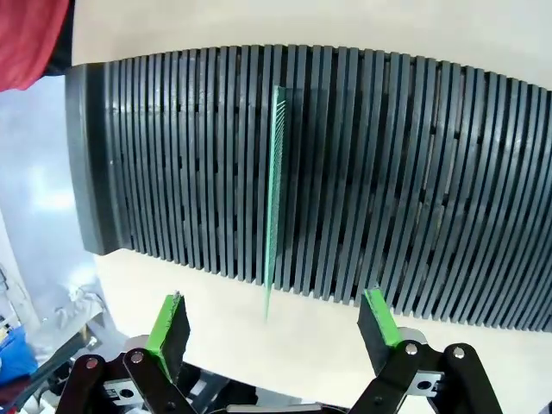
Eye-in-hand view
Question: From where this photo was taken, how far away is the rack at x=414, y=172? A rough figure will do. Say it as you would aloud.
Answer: Eighteen centimetres

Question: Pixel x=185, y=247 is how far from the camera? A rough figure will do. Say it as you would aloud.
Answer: Twenty-seven centimetres

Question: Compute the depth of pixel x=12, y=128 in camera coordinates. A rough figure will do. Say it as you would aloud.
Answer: One hundred seventy-seven centimetres

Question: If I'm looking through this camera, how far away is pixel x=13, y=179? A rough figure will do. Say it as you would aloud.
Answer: One hundred ninety-nine centimetres

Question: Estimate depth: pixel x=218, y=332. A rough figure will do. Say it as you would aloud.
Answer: Thirty-one centimetres

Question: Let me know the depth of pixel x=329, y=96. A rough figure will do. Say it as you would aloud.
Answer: Nineteen centimetres

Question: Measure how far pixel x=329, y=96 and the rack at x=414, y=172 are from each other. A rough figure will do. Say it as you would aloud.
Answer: Seven centimetres

